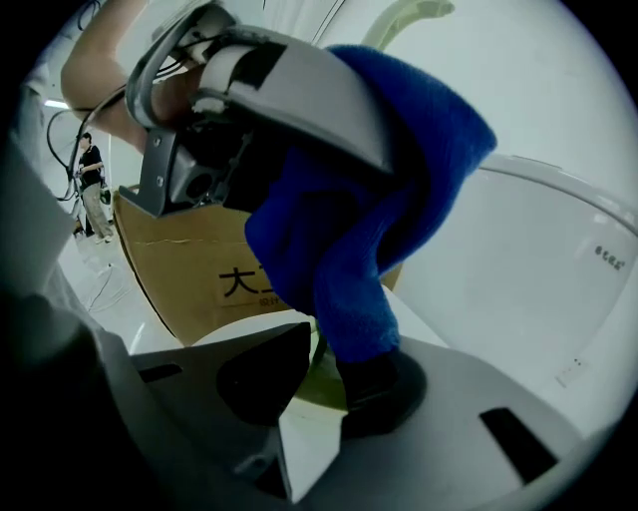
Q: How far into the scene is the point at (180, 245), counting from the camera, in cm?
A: about 23.9 cm
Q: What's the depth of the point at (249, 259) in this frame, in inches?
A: about 12.0 in
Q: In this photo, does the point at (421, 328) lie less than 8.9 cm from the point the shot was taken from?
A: nope
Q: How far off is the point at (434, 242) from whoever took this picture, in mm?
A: about 244 mm
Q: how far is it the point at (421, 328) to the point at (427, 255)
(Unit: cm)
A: about 14.0 cm
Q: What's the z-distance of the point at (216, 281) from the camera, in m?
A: about 0.293 m
